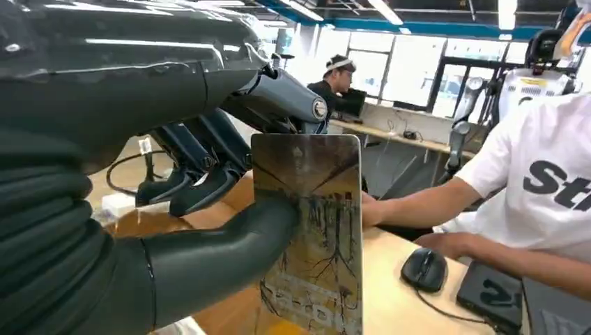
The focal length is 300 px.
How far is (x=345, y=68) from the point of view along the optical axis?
1.939 m

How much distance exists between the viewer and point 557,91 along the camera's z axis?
1.361 metres

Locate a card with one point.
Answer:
(311, 230)

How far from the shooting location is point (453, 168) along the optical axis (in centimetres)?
172.5
